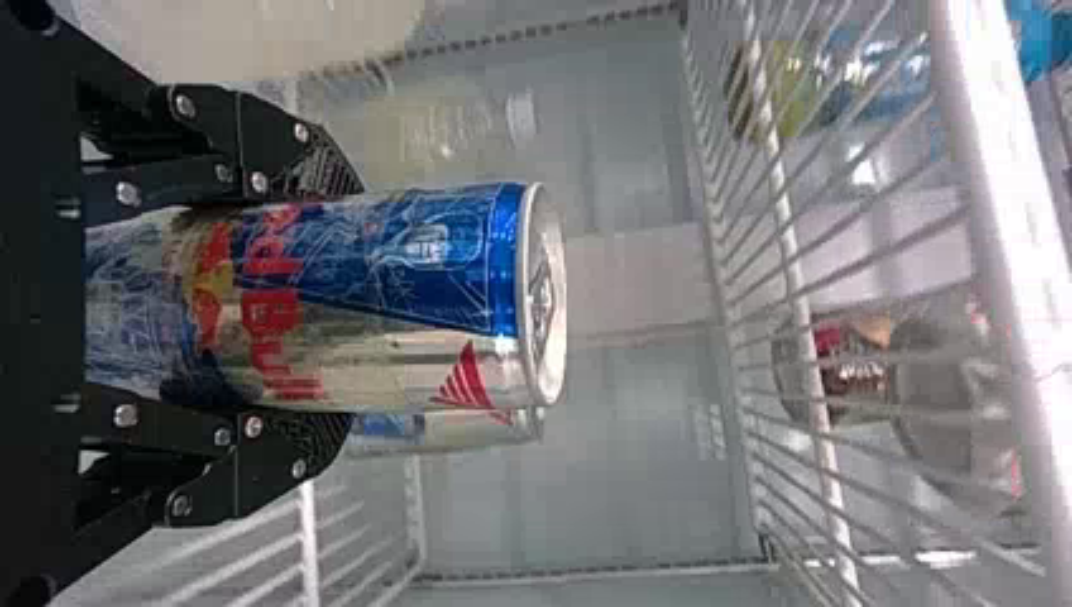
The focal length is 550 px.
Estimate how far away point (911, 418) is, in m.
0.181
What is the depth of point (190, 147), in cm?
12.1
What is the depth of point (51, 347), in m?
0.076
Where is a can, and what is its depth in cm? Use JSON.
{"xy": [370, 302], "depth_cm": 11.4}
